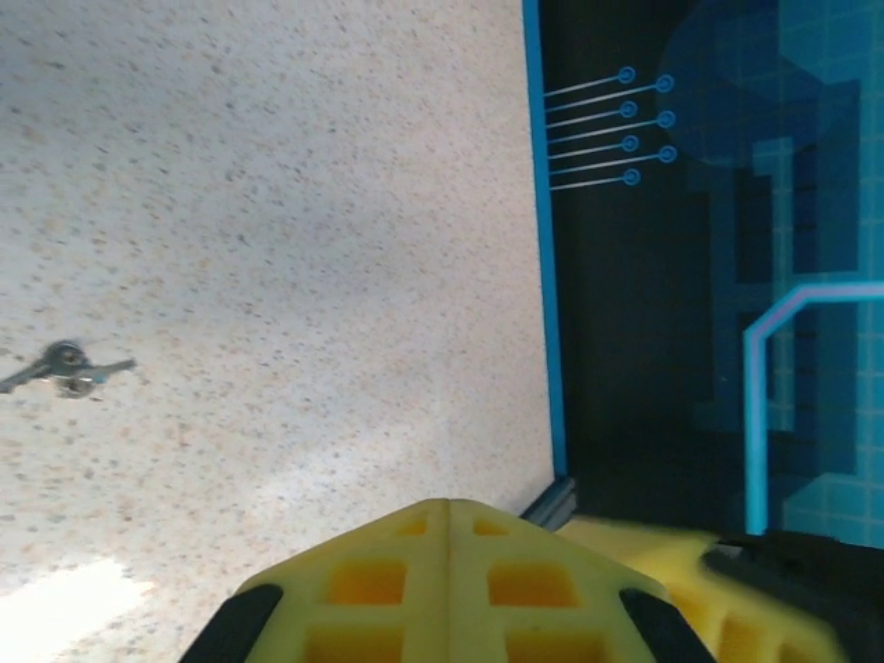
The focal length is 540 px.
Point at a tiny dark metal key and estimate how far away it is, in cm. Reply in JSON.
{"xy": [69, 372], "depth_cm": 21.4}
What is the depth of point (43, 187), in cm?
20.6
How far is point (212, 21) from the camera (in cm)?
26.7
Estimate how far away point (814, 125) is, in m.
0.508
